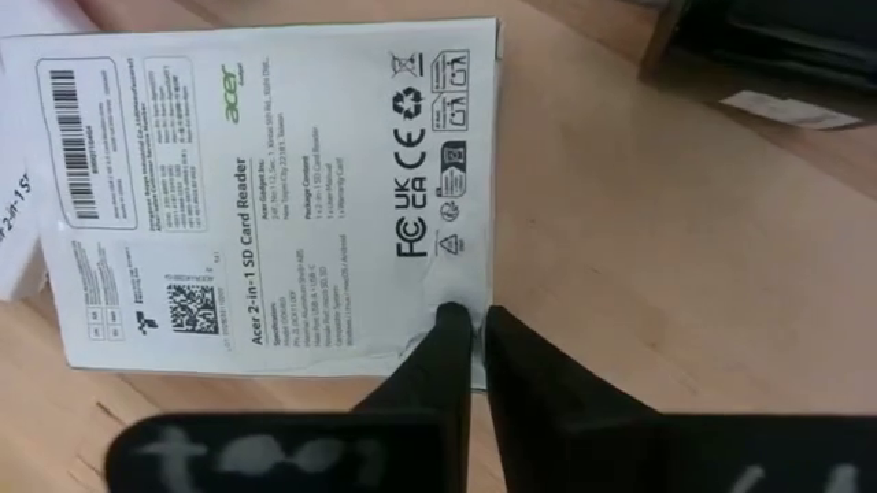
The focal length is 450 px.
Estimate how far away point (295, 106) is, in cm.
9.9
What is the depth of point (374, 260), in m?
0.105
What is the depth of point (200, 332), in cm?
11.1
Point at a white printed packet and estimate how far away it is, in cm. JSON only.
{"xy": [261, 158], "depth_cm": 10.2}
